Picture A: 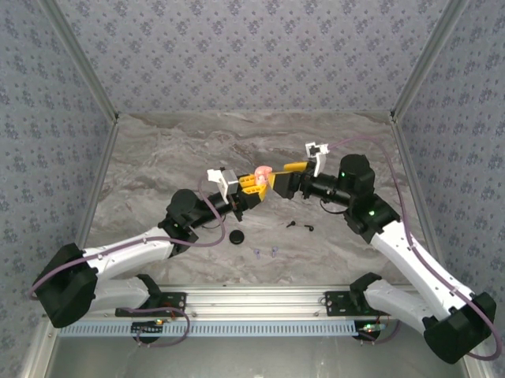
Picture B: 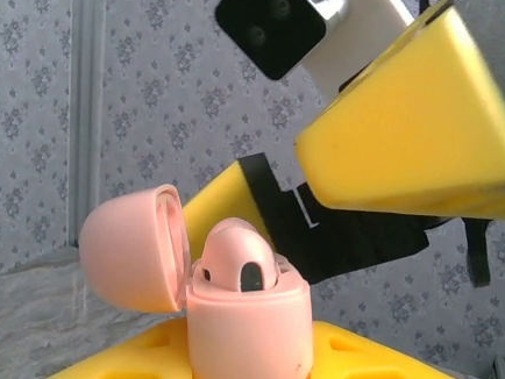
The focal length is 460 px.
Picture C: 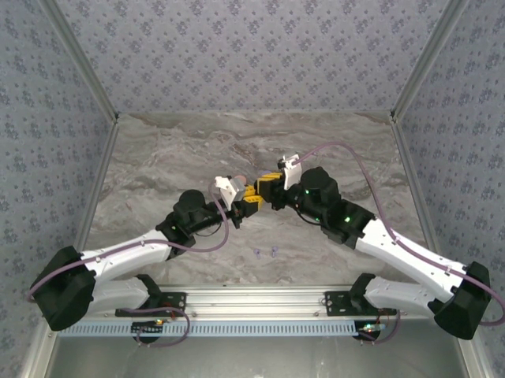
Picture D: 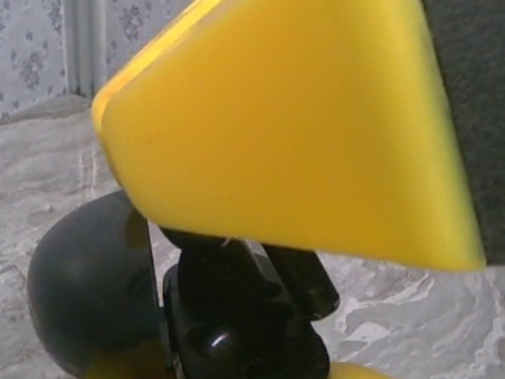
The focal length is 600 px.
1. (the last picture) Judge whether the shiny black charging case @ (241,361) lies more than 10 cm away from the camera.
No.
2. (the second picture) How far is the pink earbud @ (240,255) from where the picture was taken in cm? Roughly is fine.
7
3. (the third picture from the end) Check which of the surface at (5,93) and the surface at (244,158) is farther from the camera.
surface at (5,93)
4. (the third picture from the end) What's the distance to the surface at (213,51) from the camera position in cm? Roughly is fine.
72
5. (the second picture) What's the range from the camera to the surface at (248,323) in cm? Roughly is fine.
7
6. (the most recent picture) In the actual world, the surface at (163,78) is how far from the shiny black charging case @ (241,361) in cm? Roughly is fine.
4
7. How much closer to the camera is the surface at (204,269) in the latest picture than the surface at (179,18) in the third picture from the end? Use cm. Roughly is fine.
64
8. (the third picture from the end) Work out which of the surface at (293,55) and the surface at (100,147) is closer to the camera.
surface at (293,55)
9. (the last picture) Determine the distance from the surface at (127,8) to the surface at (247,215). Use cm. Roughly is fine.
80
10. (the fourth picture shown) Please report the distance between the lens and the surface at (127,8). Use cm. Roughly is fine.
80
